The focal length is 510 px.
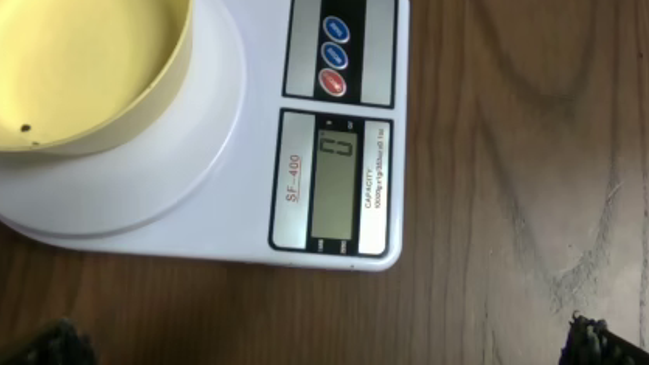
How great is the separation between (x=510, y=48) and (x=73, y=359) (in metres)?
0.256

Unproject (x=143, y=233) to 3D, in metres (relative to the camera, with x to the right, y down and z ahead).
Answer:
(-0.082, 0.023, 0.230)

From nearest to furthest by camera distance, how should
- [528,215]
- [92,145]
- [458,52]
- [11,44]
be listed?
[92,145], [11,44], [528,215], [458,52]

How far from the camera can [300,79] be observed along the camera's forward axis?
0.249 meters

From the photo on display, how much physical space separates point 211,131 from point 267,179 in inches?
1.33

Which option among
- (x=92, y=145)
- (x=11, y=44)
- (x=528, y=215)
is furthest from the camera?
(x=528, y=215)

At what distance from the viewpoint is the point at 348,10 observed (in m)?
0.260

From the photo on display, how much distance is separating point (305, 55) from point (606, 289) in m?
0.188

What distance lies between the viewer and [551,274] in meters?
0.247

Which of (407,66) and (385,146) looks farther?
(407,66)

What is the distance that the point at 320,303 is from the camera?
9.65 inches

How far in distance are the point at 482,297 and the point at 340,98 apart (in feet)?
0.391

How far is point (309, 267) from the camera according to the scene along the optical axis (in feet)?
0.763

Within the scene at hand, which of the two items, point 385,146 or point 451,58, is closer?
point 385,146

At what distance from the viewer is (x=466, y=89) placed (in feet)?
0.883

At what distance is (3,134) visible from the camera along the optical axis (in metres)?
0.213

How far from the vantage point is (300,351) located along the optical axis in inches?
9.45

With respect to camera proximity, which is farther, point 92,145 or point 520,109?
point 520,109

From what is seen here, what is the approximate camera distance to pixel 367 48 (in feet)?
0.843

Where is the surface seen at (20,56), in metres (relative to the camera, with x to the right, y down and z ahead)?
(-0.136, -0.056, 0.225)

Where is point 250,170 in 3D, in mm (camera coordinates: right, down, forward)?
(-34, -6, 237)

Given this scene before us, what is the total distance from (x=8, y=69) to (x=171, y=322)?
13.7 cm

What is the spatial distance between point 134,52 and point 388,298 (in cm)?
16.4
